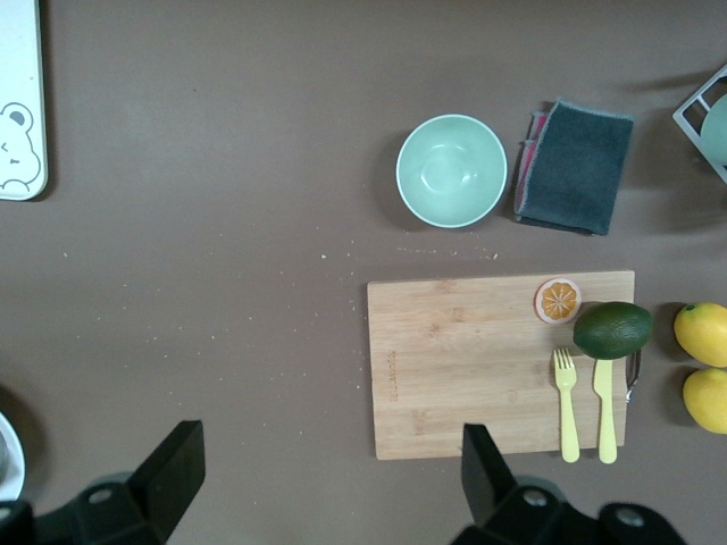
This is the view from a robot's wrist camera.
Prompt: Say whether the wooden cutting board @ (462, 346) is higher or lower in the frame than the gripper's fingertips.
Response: higher

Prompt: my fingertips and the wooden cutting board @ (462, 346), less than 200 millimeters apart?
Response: nope

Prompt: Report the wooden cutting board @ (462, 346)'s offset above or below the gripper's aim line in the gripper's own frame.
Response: down: 75 millimeters

